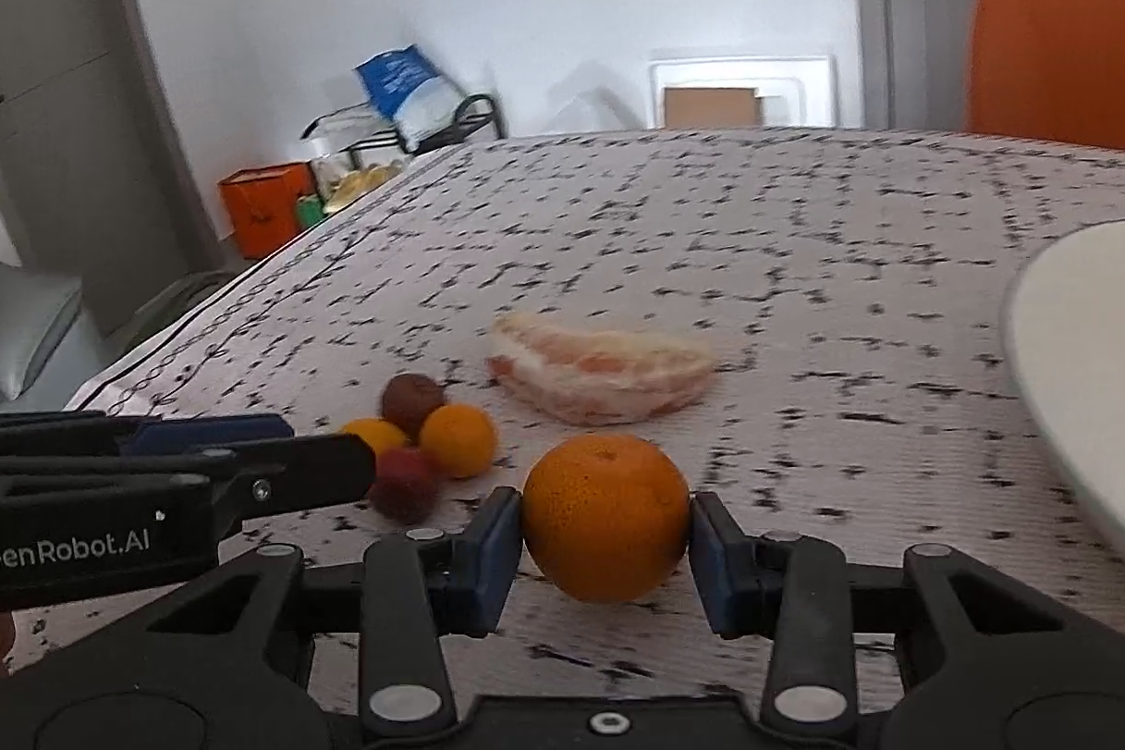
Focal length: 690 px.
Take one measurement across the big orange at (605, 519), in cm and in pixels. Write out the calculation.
True size ~ 3.3 cm
Edges: (605, 434), (605, 603)
Size in the image = 603 - 434 = 169 px
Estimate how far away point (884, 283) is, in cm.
26.2
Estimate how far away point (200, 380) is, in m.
0.296
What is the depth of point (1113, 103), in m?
0.518
